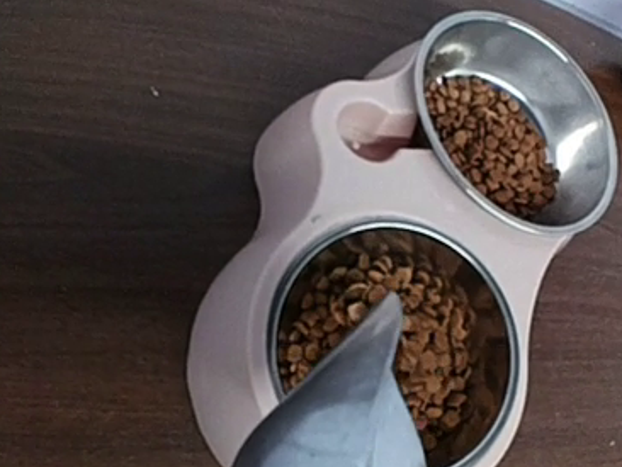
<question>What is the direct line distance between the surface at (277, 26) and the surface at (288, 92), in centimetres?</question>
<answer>5 centimetres</answer>
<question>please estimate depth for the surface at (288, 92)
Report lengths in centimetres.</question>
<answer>32 centimetres</answer>
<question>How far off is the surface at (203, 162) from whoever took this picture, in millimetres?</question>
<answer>290 millimetres</answer>
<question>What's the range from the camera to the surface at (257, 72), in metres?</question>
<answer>0.32 metres</answer>
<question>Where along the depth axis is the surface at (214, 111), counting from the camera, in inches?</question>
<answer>12 inches</answer>
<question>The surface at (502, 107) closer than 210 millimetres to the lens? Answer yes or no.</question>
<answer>no</answer>
